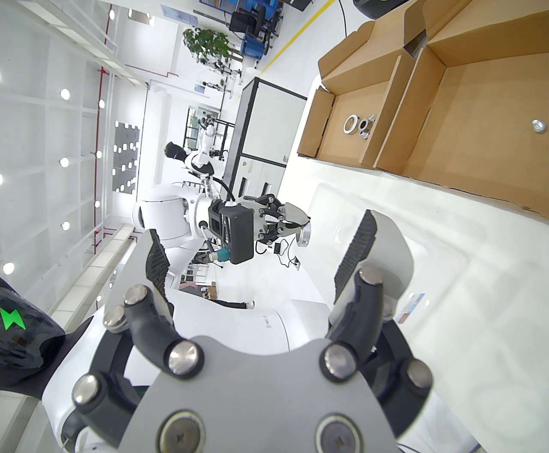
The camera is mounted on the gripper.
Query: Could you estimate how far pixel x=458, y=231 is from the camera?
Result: The camera sees pixel x=458, y=231 at a depth of 28 cm.
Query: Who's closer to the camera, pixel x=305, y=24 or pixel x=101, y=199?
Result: Comparing pixel x=305, y=24 with pixel x=101, y=199, the nearer to the camera is pixel x=305, y=24.
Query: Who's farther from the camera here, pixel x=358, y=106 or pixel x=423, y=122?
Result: Comparing how far pixel x=358, y=106 and pixel x=423, y=122 are from the camera, the farther is pixel x=358, y=106.
